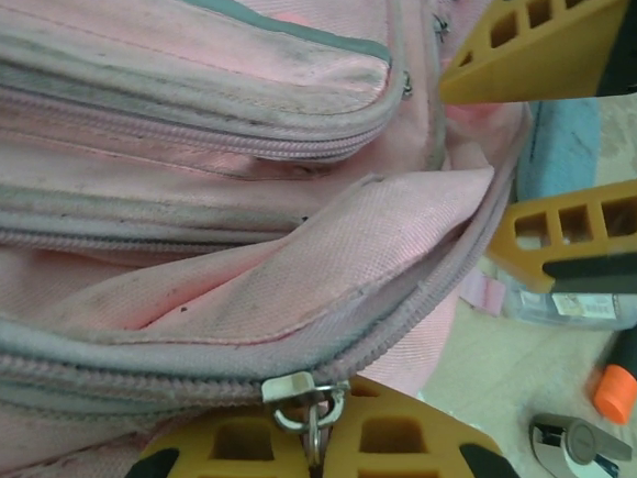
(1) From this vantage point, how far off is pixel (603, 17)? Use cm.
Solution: around 13.1 centimetres
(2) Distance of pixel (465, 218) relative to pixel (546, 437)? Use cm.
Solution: around 23.0 centimetres
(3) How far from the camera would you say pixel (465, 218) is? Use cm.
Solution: around 11.1 centimetres
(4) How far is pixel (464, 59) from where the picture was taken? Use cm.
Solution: around 15.6 centimetres
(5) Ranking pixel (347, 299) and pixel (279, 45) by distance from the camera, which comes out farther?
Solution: pixel (279, 45)
